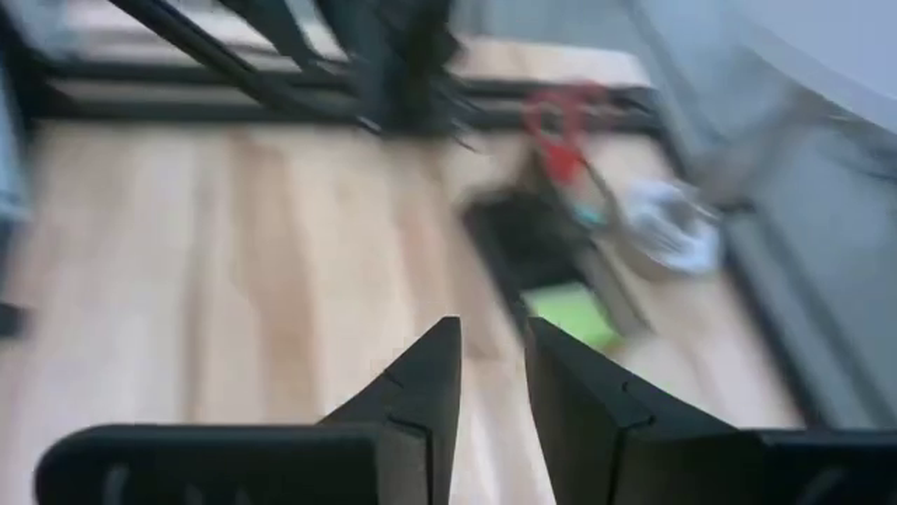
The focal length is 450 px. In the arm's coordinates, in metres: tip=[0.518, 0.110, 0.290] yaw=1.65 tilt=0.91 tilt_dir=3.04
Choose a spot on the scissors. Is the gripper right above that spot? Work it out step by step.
Scissors: at (562, 133)
Spot straight below the gripper: (376, 463)
Offset right in the image ~ 0.148 m
Offset up in the image ~ 0.292 m
Image right, in the arm's axes = (cos(yaw), sin(yaw)) = (cos(1.65), sin(1.65)) = (-0.079, 0.997)
Image up, in the arm's axes = (-sin(yaw), cos(yaw)) = (-0.997, -0.079)
Move = offset right * image right + offset up * image up = 0.148 * (-0.079, 0.997) + 0.292 * (-0.997, -0.079) = (-0.303, 0.124) m
Target = tip + move = (0.518, 0.110) + (-0.303, 0.124) = (0.215, 0.234) m
Distance to move = sqrt((-0.303)**2 + 0.124**2) = 0.327 m
Lined up (within 0.02 m)? 0.327 >= 0.02, so no
